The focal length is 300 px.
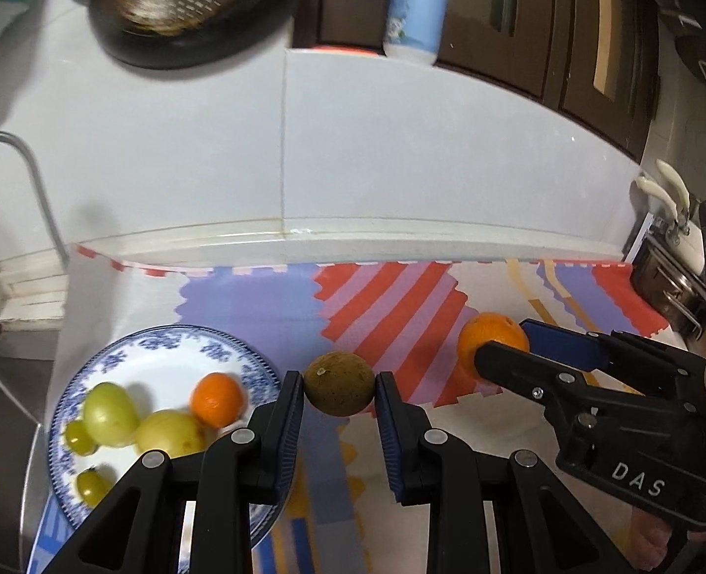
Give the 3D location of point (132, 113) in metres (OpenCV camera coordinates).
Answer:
(-0.217, -0.180, 0.207)

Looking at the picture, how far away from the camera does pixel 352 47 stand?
272 mm

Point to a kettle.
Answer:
(677,243)

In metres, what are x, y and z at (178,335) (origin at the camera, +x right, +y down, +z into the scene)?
(-0.161, 0.043, 0.246)

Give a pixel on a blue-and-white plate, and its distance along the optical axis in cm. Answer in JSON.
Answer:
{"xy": [164, 348], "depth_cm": 23.5}

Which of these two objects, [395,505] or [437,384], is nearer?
[395,505]

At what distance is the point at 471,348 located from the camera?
14.6 centimetres

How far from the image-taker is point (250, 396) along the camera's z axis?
21.4 centimetres

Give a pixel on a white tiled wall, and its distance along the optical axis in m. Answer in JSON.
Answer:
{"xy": [391, 155], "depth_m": 0.306}

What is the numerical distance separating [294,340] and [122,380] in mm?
169

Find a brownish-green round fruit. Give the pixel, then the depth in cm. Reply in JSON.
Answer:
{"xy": [339, 384], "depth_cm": 11.3}

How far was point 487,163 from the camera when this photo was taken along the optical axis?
329 mm

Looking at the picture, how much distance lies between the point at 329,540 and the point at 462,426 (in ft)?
0.454

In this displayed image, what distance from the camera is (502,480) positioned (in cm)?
6.3

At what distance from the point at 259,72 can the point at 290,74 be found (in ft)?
0.095

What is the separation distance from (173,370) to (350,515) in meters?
0.187

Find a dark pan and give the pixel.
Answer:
[184, 12]

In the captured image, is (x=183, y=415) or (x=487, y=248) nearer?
(x=183, y=415)

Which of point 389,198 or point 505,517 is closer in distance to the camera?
point 505,517

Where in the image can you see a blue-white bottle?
(416, 12)

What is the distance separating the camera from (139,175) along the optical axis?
251 mm

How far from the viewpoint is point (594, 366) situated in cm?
12.3

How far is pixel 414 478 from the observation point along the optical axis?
0.070m
